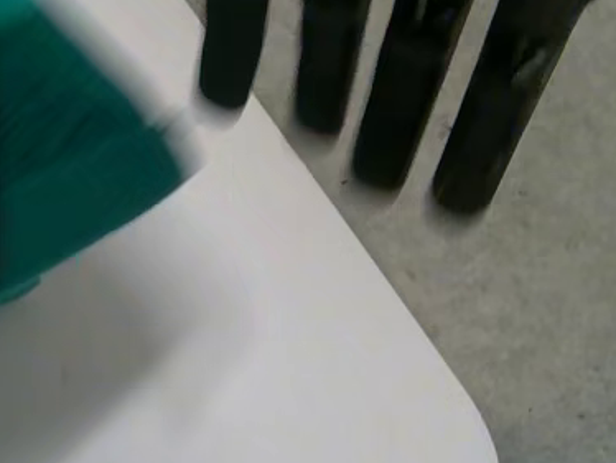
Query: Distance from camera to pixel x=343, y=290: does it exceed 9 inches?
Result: yes
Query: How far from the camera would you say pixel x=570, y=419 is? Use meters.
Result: 0.556 meters
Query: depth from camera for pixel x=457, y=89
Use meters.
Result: 0.506 meters
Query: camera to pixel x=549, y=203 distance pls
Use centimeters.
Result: 51.4 centimeters
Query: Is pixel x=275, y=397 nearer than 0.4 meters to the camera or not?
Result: yes
